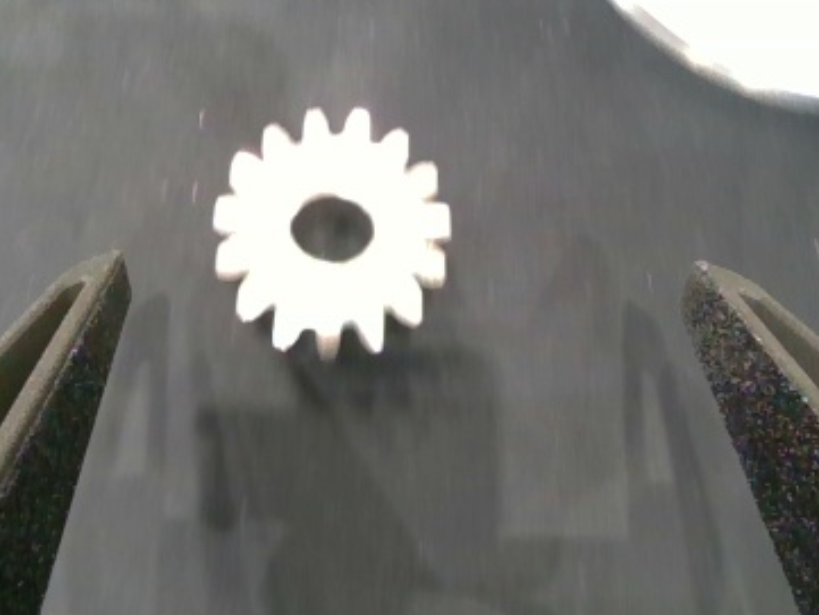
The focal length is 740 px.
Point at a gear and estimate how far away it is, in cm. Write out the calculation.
Position in the image: (327, 293)
Edge pixels: (223, 233), (448, 233)
Span in the image = 448 - 223 = 225 px
Actual span ≈ 4.0 cm
Depth = focal length * actual span / span in the image = 740 * 4.0 / 225 = 13.2 cm
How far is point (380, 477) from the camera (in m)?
0.15
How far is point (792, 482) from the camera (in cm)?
9.4
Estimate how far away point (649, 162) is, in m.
0.16
